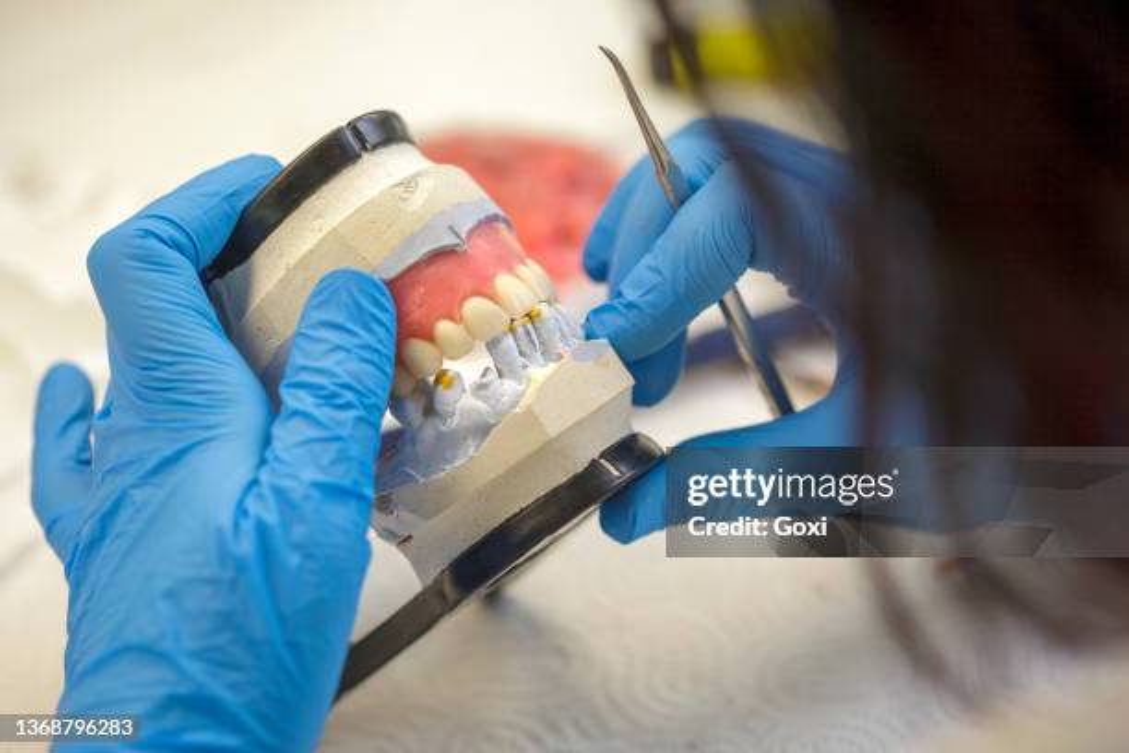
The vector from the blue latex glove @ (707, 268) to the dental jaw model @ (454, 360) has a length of 0.059 metres.
